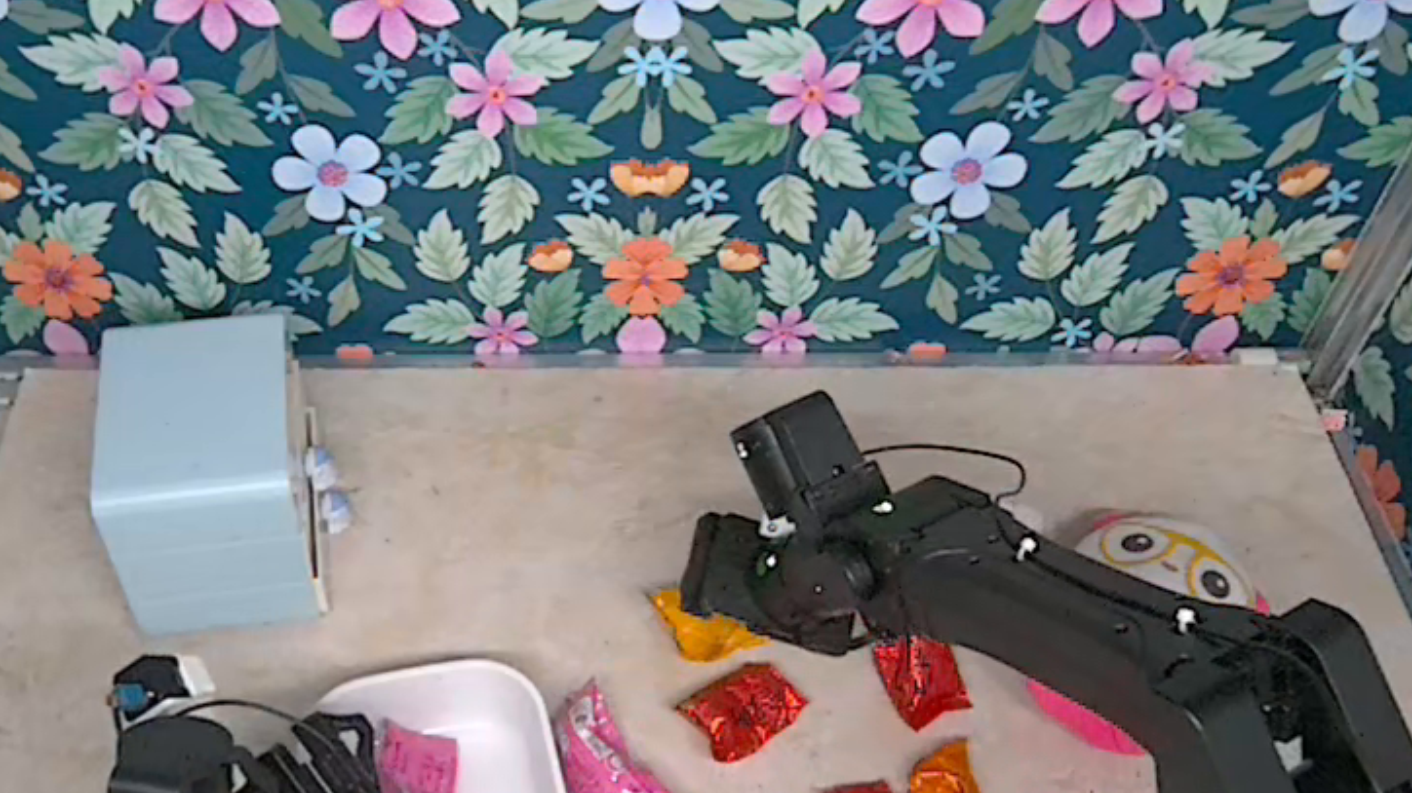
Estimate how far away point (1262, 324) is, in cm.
124.8
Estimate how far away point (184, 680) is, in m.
0.823
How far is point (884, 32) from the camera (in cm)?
103.3
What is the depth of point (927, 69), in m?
1.052
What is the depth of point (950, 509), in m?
0.736
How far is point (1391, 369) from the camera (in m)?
1.180
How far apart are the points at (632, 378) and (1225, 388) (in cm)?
51.0
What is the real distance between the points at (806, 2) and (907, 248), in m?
0.247
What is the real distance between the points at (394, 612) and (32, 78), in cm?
47.3
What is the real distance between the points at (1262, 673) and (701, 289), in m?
0.691
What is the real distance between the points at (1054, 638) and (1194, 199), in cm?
65.3
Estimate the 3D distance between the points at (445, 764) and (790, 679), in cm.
25.0
